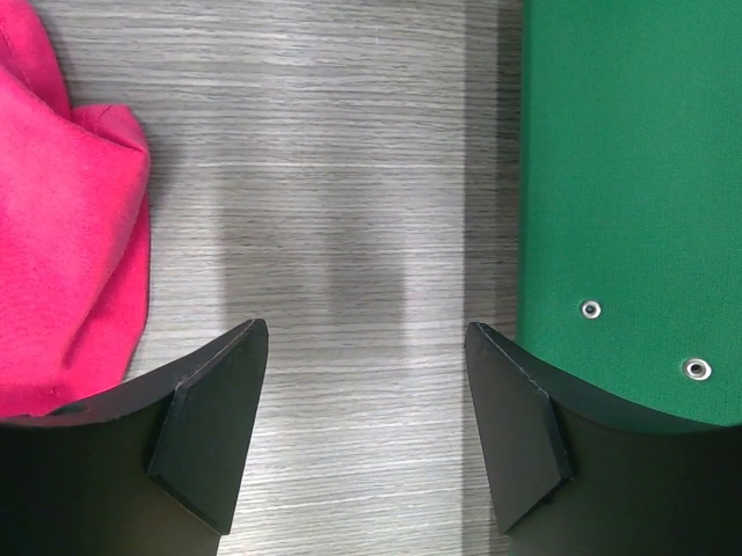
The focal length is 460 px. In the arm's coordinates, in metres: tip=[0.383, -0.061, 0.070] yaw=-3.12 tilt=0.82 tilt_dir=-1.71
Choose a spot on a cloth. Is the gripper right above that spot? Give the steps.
Cloth: pixel (73, 162)
Where the gripper would land: (346, 310)
Error right in the image ≈ -0.091 m
Error up in the image ≈ 0.054 m
Image right, in the arm's axes = (cos(yaw), sin(yaw)) = (cos(-3.12), sin(-3.12)) = (-1.000, -0.022)
Image up, in the arm's axes = (-sin(yaw), cos(yaw)) = (0.022, -1.000)
Move = error right × image right + error up × image up = -0.091 × (-1.000, -0.022) + 0.054 × (0.022, -1.000) = (0.092, -0.052) m
Goal = tip + move = (0.383, -0.061) + (0.092, -0.052) = (0.475, -0.113) m
Length of the move = √(0.092² + (-0.052)²) = 0.106 m
Lined up (within 0.02 m)? 0.106 ≥ 0.02, so no
